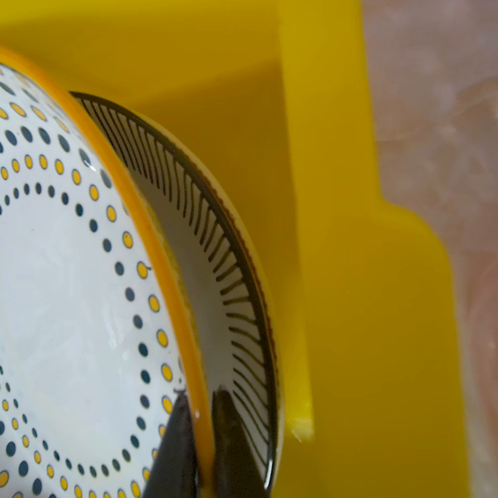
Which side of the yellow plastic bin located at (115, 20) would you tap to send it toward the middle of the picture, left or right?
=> Left
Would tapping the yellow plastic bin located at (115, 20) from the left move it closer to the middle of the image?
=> Yes
